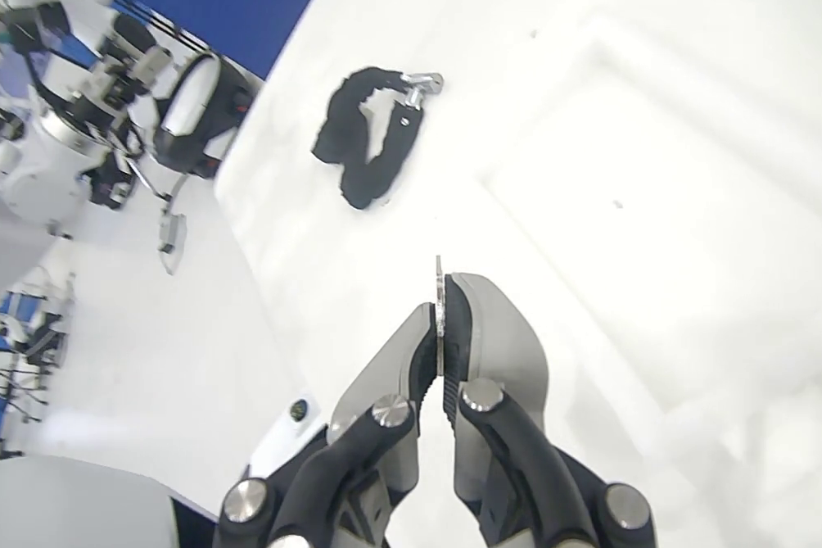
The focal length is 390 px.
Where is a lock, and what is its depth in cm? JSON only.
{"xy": [368, 133], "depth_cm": 45.7}
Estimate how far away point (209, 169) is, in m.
1.57
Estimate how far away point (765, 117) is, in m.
0.20
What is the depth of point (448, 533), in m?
0.28
